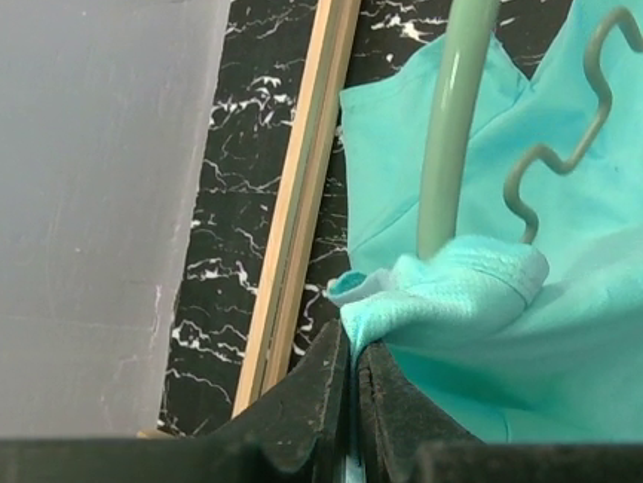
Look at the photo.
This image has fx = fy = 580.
Prompt: In this image, which is closer: the point at <73, 247> or the point at <605, 135>?
Response: The point at <605, 135>.

Prompt: Can you tell me which is farther away, the point at <297, 179> or the point at <161, 431>?
Response: The point at <161, 431>.

Prompt: I want the one farther from the camera, the point at <251, 91> or the point at <469, 43>.
Response: The point at <251, 91>.

Prompt: Say whether the point at <219, 244> is located less than 30 cm from the camera that shot this.
Response: No.

